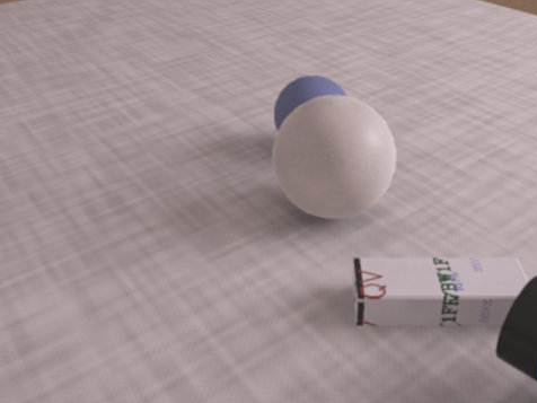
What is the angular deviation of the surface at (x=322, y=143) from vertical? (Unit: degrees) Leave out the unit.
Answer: 40
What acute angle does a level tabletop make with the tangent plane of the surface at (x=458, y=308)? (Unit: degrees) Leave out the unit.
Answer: 90
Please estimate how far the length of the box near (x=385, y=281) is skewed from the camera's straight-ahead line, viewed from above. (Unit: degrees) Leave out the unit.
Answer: 86
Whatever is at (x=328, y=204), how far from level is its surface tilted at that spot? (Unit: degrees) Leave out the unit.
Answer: 72
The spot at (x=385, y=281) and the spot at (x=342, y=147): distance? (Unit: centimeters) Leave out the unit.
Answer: 6
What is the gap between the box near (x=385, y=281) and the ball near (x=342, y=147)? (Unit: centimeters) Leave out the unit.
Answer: 3
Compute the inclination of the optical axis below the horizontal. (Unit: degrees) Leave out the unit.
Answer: 35
